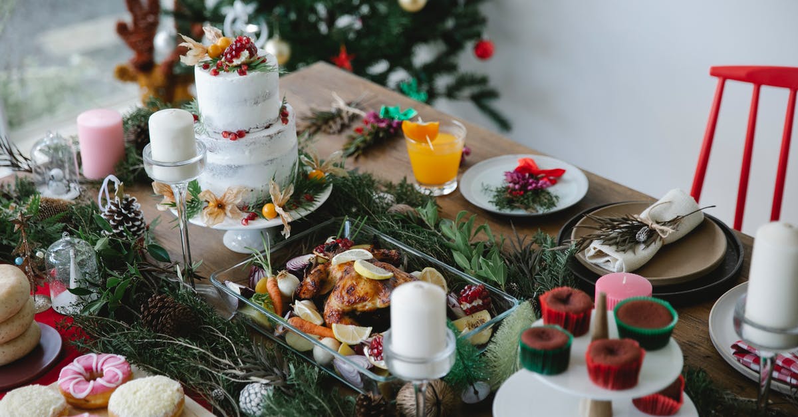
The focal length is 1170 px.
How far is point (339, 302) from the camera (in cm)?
148.7
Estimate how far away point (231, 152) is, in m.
1.665
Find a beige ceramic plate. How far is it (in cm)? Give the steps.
Pixel: (671, 255)
Endpoints: (572, 233), (722, 259)
Apparent size = sqrt((722 - 572)^2 + (259 - 233)^2) = 152 px
True size ≈ 21.4 cm
Distance from the camera = focal length * true size / apparent size = 1170 * 21.4 / 152 = 164.7 cm
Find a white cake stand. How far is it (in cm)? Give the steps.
Pixel: (582, 386)
Endpoints: (496, 396), (679, 370)
Apparent size = sqrt((679 - 496)^2 + (396 - 370)^2) = 185 px
True size ≈ 19.1 cm
Distance from the camera = focal length * true size / apparent size = 1170 * 19.1 / 185 = 120.8 cm
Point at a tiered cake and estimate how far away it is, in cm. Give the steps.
Pixel: (245, 124)
Endpoints: (232, 44), (256, 197)
Apparent size = sqrt((256 - 232)^2 + (197 - 44)^2) = 155 px
True size ≈ 21.9 cm
Distance from the camera = focal length * true size / apparent size = 1170 * 21.9 / 155 = 165.3 cm
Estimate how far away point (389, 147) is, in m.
2.031
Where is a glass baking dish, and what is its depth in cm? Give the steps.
Pixel: (368, 237)
Endpoints: (211, 280), (517, 300)
Apparent size = sqrt((517 - 211)^2 + (300 - 280)^2) = 307 px
True size ≈ 42.2 cm
Distance from the camera = focal length * true size / apparent size = 1170 * 42.2 / 307 = 160.8 cm
